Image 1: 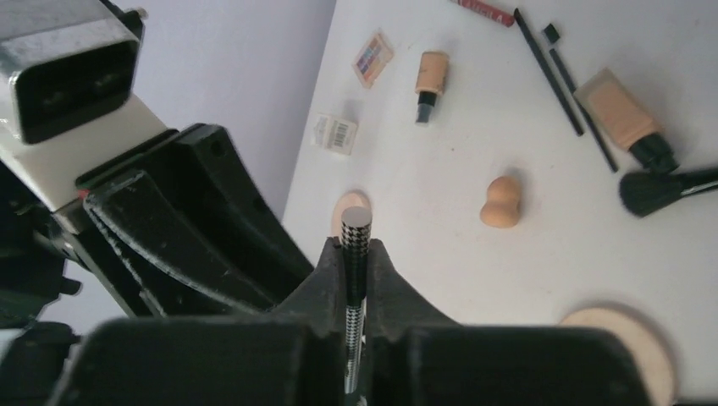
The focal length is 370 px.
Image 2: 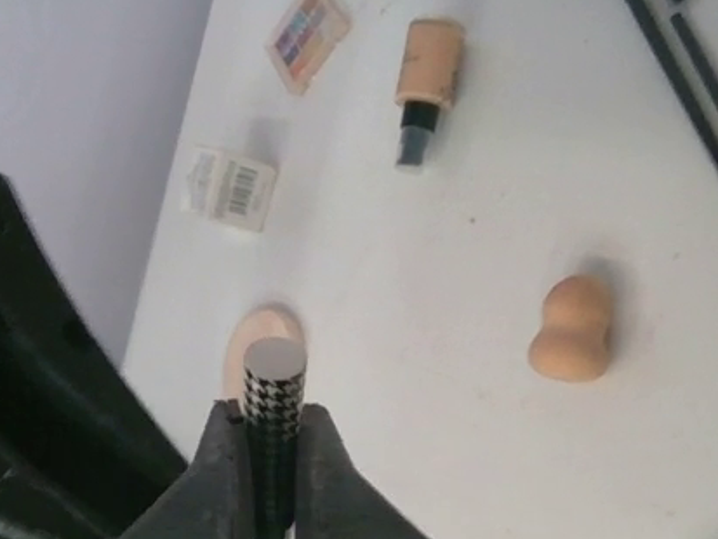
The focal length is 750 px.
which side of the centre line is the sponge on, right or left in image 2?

right

